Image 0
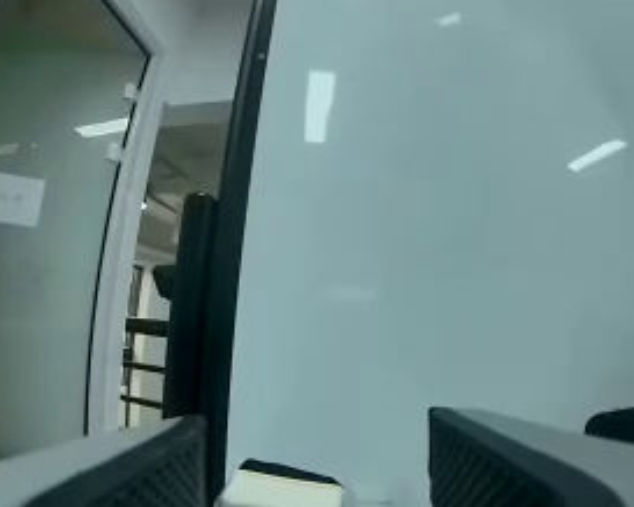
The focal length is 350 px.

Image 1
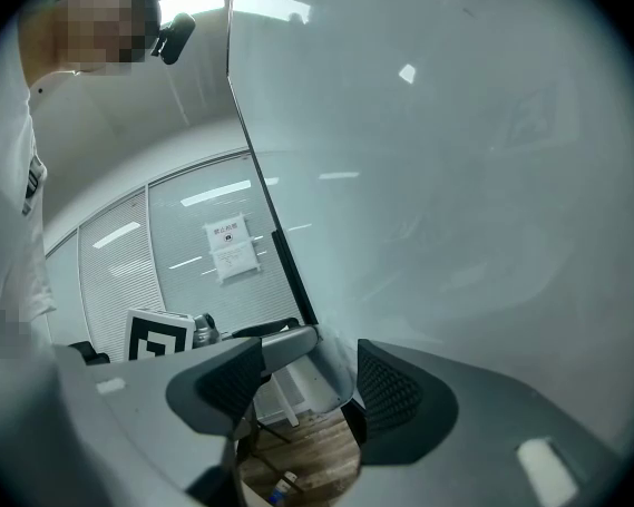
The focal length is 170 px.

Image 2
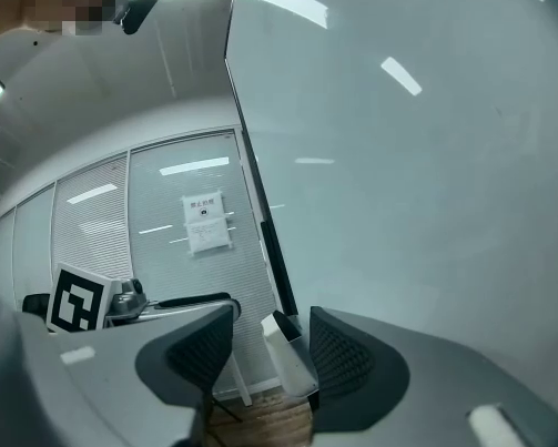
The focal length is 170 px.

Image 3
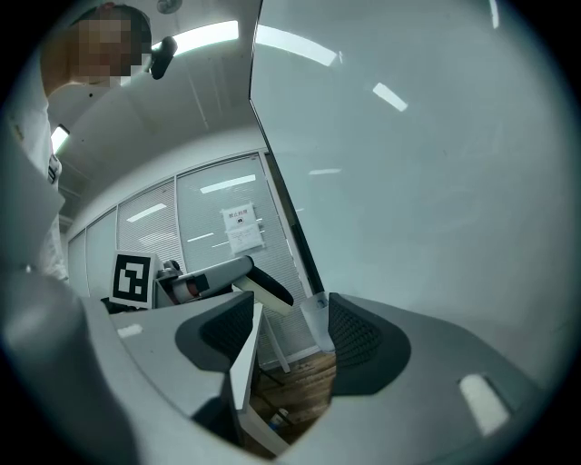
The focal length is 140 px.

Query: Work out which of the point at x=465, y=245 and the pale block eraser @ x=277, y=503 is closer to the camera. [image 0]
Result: The pale block eraser @ x=277, y=503
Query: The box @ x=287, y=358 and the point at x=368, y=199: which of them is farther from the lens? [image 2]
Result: The box @ x=287, y=358
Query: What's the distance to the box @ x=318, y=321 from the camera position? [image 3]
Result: Approximately 8.1 inches
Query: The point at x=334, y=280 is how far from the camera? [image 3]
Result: Approximately 9.5 inches
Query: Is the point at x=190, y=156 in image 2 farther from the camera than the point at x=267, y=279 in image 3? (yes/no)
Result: Yes
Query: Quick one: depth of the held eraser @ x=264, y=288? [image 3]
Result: Approximately 7.5 inches
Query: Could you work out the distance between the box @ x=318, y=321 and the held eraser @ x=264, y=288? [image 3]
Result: Approximately 4.4 inches
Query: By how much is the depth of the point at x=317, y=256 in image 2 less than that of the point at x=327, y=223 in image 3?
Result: 1.4 inches
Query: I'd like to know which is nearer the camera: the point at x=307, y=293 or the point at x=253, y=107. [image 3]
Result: The point at x=253, y=107
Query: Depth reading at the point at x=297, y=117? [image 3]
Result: Approximately 7.7 inches
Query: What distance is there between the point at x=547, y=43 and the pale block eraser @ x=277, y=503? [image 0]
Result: Approximately 15.0 inches
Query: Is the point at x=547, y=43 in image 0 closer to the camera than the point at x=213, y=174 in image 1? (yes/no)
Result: Yes
